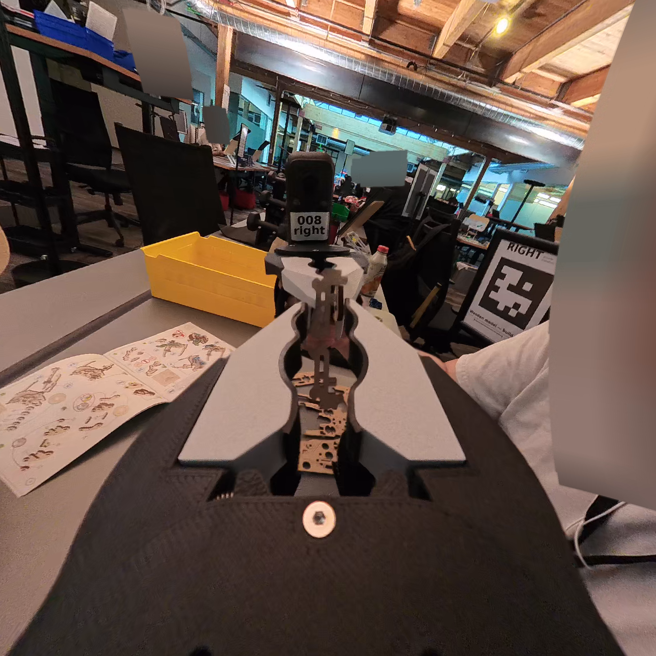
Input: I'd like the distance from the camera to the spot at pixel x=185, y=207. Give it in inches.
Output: 42.9
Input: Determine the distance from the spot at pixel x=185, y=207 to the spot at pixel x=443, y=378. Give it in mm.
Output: 1270
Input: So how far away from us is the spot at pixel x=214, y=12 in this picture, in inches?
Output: 175.4
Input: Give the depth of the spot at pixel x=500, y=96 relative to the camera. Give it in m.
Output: 4.595
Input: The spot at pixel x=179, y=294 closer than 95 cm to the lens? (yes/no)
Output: Yes.
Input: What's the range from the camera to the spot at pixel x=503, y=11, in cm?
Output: 360.9
